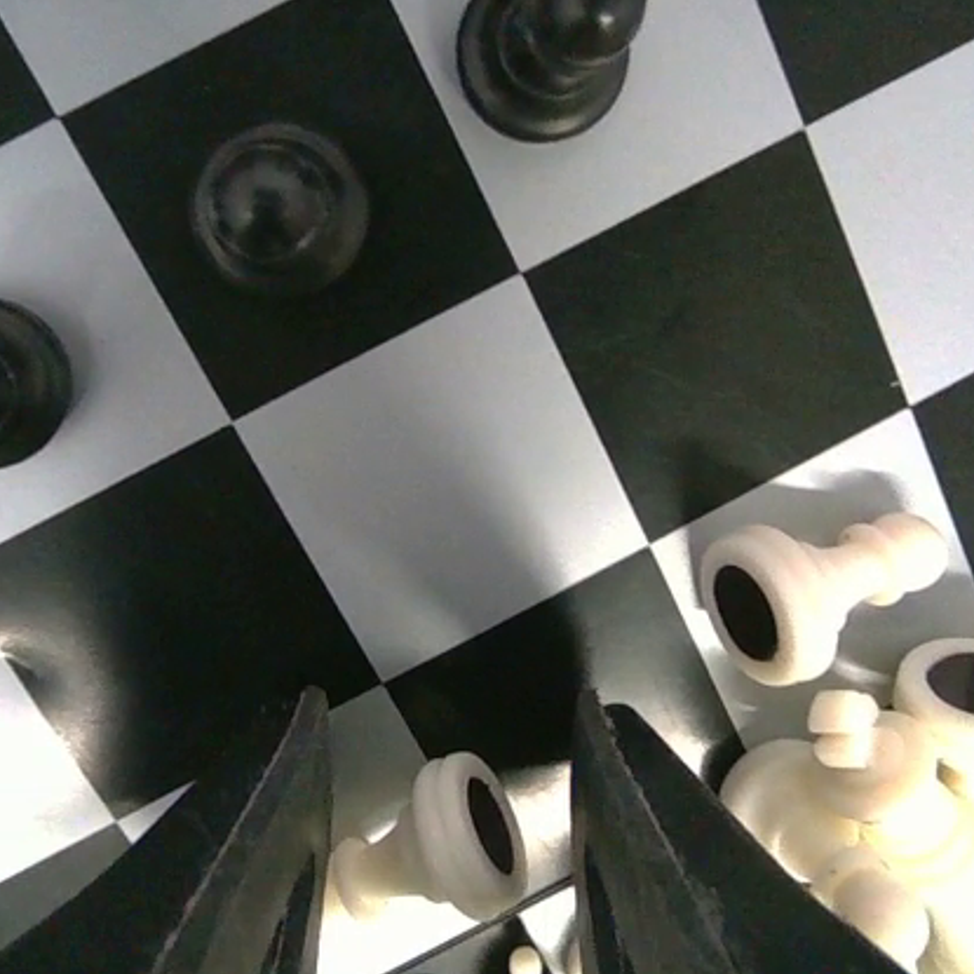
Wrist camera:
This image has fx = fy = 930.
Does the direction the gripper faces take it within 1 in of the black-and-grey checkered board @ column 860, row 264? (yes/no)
No.
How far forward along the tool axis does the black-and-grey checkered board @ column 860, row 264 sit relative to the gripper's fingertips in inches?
0.8 in.
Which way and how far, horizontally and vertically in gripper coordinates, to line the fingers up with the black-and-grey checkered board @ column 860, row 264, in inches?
Right 1.6 in, up 1.8 in.
